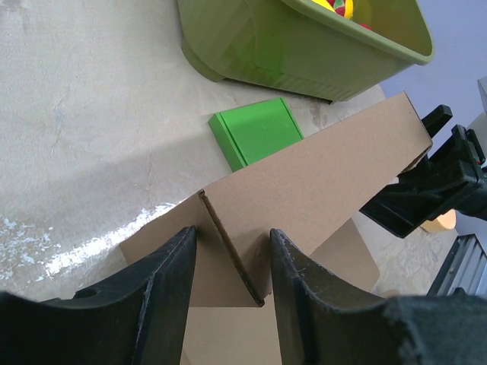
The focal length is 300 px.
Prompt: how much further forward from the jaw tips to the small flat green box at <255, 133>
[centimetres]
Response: 22.5 centimetres

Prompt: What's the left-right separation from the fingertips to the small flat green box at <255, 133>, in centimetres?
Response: 1.9 centimetres to the right

